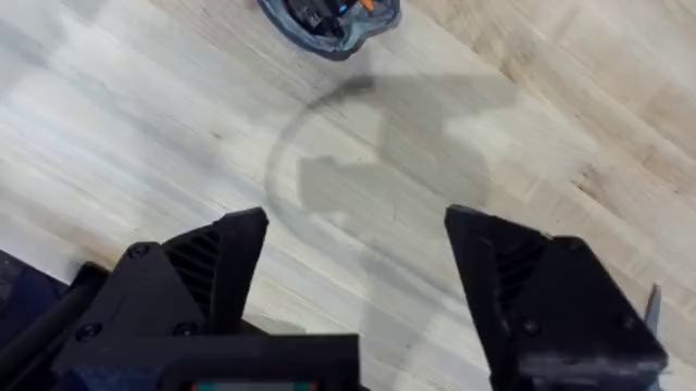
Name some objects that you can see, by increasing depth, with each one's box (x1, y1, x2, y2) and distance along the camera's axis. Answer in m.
gray bowl: [258, 0, 400, 61], 0.349 m
gray metal tool: [644, 285, 661, 391], 0.459 m

